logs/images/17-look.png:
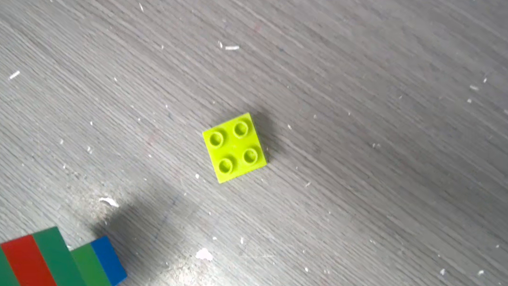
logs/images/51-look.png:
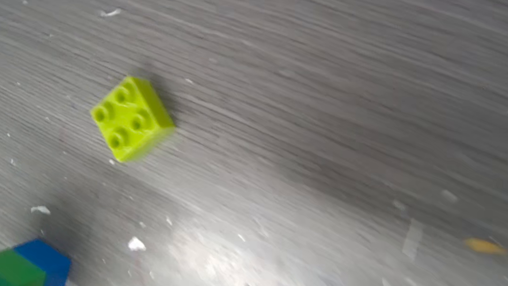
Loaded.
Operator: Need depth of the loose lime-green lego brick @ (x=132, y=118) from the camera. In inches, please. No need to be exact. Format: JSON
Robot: {"result_in": 7}
